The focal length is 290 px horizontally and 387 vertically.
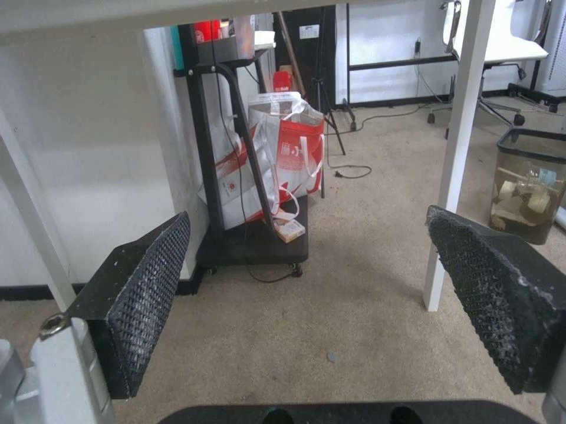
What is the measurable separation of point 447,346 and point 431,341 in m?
0.039

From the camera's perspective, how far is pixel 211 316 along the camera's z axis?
0.953 m

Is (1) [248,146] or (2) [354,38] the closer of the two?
(1) [248,146]

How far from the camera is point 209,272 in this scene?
109.9 centimetres

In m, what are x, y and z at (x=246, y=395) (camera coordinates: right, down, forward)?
(-0.099, 0.362, 0.765)

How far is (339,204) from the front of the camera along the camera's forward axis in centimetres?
141.1

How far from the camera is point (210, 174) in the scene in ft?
3.247

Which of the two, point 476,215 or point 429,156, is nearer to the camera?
point 476,215

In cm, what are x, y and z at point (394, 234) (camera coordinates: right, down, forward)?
(46.7, 6.1, 120.5)

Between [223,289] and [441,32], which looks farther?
[441,32]

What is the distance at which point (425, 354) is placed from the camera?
0.800 metres

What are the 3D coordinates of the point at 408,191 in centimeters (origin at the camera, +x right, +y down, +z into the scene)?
(63.8, -9.1, 146.3)

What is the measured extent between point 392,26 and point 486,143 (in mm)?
1145

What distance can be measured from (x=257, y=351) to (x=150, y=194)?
49.5 centimetres

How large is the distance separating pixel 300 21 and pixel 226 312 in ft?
7.173

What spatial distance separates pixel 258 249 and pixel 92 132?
0.585 m

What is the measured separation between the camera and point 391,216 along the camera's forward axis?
1.302 meters

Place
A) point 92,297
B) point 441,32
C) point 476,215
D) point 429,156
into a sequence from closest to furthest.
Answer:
point 92,297, point 476,215, point 429,156, point 441,32

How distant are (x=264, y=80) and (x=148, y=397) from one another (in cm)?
114.1

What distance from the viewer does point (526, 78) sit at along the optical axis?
2.396 m

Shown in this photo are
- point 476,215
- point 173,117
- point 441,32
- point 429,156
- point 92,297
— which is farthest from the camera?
point 441,32

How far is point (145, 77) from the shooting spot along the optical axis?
77.2 cm

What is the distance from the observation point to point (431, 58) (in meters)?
2.326
